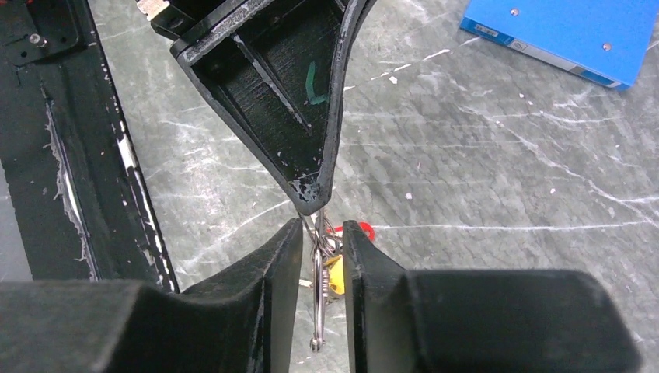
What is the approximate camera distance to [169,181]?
314mm

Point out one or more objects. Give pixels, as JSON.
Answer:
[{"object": "ring", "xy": [319, 272]}]

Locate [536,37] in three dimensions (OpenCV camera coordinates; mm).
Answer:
(183, -134, 303)

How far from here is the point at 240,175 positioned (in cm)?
31.3

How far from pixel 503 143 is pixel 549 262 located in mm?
113

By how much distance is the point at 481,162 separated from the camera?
30.9cm

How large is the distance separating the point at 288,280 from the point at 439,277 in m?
0.090

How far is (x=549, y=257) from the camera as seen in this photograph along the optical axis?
296 millimetres

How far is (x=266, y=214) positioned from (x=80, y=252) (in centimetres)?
17.2

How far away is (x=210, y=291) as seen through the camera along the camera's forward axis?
72 millimetres

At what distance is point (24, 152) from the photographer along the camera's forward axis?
316 mm

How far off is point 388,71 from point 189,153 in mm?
204

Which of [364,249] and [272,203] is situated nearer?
[364,249]

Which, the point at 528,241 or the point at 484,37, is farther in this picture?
the point at 484,37

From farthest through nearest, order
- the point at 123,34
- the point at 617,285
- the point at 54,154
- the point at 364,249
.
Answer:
the point at 123,34 → the point at 54,154 → the point at 617,285 → the point at 364,249

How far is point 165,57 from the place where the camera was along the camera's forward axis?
331 mm

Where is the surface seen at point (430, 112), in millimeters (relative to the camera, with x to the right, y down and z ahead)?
(89, -68, 316)

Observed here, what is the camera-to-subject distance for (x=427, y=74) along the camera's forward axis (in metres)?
0.322
